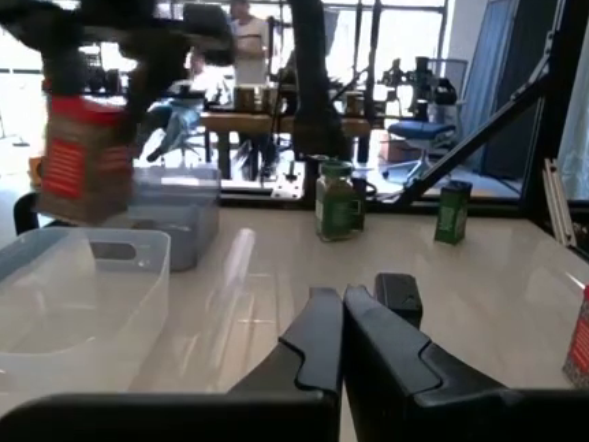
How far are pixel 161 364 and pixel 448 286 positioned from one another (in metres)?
0.326

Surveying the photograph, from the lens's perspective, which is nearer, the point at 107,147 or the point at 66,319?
the point at 107,147

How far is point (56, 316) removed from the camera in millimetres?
419

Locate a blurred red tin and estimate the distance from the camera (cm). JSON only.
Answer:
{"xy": [81, 160], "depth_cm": 29.3}

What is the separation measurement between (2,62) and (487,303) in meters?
3.859

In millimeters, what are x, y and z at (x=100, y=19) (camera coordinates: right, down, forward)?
(-133, -137, 305)

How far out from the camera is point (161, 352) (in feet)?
1.165

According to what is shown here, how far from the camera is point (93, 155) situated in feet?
0.971

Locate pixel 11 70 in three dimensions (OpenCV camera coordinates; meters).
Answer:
(-2.090, -1.108, 3.281)

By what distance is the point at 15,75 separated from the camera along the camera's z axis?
3297 millimetres

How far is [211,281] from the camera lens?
0.477 meters

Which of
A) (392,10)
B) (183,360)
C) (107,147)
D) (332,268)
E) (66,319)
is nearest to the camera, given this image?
(107,147)

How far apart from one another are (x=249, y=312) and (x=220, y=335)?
45 mm

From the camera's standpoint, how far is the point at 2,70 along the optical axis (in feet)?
10.760

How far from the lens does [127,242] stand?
19.07 inches

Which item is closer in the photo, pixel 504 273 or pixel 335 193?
pixel 504 273

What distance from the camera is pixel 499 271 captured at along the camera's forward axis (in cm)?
54.6

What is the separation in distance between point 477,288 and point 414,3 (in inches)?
120.77
